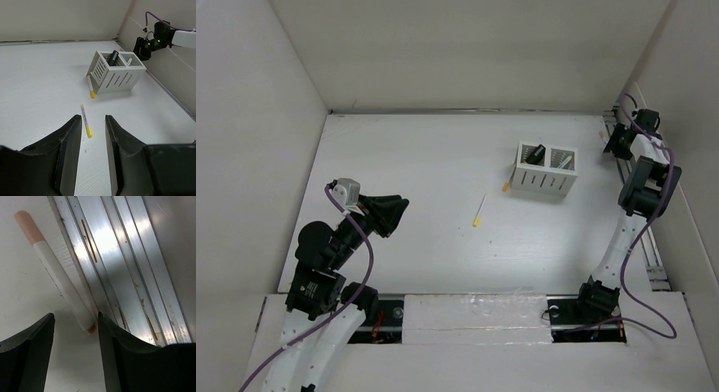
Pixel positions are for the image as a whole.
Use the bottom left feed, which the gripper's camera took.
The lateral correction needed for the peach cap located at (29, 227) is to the left.
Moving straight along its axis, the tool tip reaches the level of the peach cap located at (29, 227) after 58 mm.
